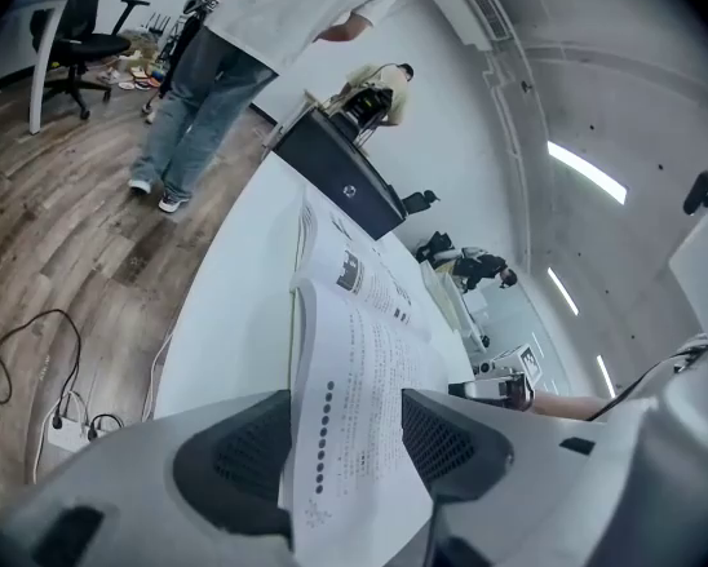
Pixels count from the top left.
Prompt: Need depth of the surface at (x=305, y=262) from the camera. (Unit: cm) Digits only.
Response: 15.0

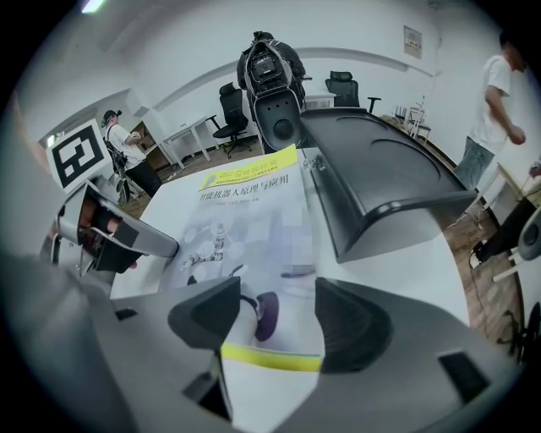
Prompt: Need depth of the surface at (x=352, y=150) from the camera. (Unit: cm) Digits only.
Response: 10.3

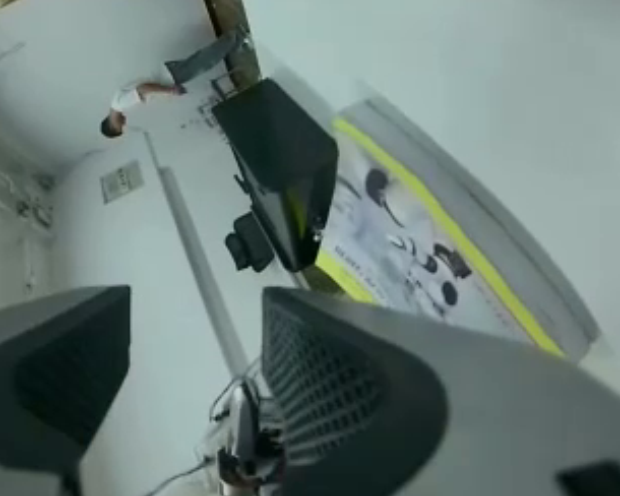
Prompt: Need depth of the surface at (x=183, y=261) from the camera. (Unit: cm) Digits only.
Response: 286.0

